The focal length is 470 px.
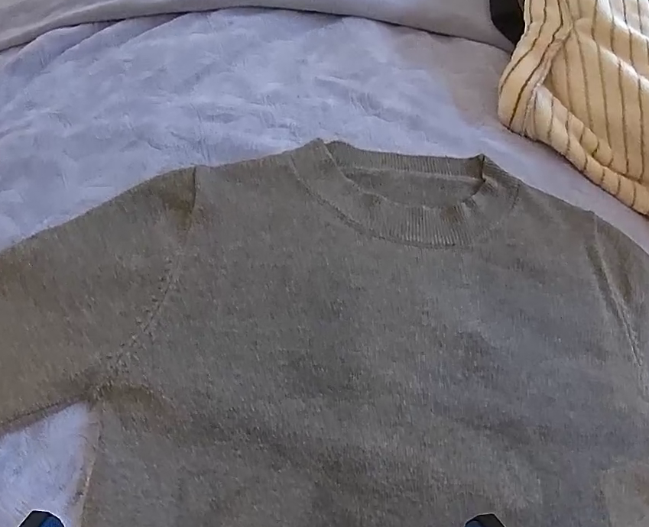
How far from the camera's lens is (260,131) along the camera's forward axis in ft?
1.265

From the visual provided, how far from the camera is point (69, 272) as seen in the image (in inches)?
11.80

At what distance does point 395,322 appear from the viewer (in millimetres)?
295

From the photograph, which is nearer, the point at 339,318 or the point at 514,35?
the point at 339,318

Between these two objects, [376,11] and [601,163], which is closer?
[601,163]

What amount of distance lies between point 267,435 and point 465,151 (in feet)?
0.933

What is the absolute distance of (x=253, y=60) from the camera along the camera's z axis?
1.470ft

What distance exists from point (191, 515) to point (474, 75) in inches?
19.03

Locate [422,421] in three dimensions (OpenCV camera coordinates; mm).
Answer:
(59, 90, 261)

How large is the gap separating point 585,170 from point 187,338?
369 mm

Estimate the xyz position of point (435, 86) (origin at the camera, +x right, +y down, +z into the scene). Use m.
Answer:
(0.113, -0.181, 0.441)

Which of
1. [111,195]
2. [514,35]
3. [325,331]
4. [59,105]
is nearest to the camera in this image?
[325,331]

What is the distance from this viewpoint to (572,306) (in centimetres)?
31.5

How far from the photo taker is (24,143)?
1.206 ft

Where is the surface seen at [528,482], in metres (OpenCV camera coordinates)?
(0.128, 0.122, 0.242)

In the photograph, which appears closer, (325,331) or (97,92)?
(325,331)

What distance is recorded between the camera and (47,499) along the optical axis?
21.6cm

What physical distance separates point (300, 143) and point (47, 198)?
0.691 feet

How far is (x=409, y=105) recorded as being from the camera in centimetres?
41.8

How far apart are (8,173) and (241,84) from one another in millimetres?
227

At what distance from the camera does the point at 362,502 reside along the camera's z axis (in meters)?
0.232

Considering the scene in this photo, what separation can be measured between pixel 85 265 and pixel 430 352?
242 millimetres

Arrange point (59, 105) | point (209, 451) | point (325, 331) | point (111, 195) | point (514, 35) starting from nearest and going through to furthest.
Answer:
point (209, 451) < point (325, 331) < point (111, 195) < point (59, 105) < point (514, 35)
